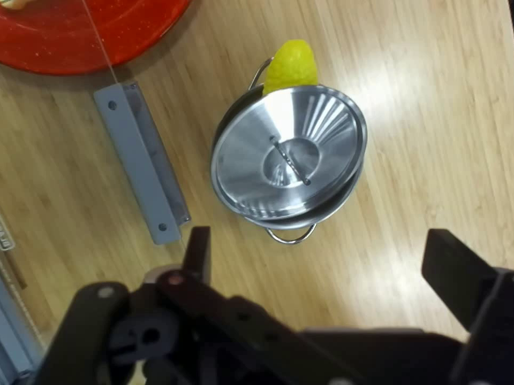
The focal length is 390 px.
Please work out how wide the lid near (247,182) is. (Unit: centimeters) 12.1 cm
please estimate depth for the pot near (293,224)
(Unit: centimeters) 32.5 cm
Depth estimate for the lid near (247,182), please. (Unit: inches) 11.7 in
